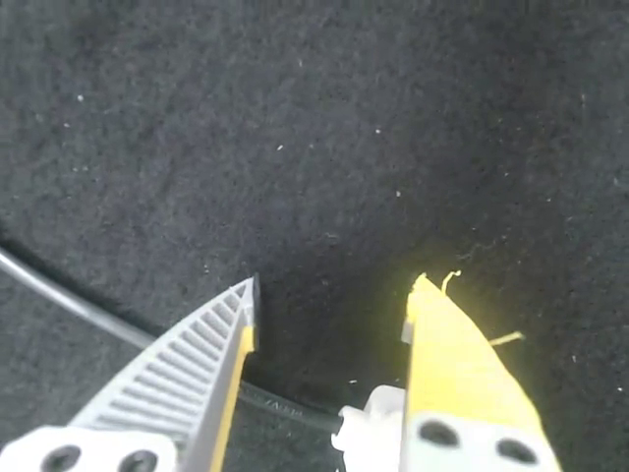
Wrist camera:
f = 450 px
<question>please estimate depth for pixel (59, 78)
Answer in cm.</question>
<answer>10.9 centimetres.</answer>
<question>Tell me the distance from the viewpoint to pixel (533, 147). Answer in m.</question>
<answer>0.130 metres.</answer>
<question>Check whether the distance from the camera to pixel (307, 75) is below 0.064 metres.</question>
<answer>No.</answer>
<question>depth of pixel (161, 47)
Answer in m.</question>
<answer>0.111 metres.</answer>
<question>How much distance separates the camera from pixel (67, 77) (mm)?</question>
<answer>109 millimetres.</answer>
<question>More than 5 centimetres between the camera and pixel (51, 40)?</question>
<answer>Yes.</answer>
